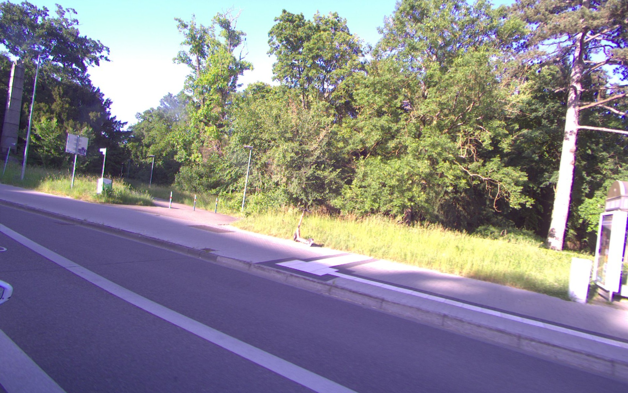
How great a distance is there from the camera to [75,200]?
649 inches

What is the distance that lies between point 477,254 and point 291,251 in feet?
19.8

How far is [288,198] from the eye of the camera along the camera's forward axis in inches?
875

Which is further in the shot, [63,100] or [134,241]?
[63,100]

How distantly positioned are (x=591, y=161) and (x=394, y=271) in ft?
117

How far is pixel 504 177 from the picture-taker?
65.1 ft

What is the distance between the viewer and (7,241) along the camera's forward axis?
6.70m

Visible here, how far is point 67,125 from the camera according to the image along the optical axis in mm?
35991

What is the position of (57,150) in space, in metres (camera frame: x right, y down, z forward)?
(-27.96, -5.74, 35.00)

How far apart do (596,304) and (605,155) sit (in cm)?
2996

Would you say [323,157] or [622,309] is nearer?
[622,309]

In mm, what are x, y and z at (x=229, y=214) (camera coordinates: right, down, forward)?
(-5704, 600, 21331)

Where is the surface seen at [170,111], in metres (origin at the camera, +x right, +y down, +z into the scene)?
(-34.66, -21.49, 77.24)

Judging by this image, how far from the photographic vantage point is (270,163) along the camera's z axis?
69.6 feet

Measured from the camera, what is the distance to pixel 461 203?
1227 inches

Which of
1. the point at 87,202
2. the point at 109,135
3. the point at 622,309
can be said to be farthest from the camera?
the point at 109,135

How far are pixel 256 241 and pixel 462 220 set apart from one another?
2578 centimetres

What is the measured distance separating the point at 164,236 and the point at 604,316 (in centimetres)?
1057

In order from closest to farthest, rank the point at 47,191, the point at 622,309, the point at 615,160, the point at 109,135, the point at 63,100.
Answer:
1. the point at 622,309
2. the point at 47,191
3. the point at 615,160
4. the point at 63,100
5. the point at 109,135

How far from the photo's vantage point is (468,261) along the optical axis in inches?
380

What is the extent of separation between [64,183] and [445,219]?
102 feet

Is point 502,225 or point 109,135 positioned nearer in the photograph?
point 502,225

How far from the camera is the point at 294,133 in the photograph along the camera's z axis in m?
22.3
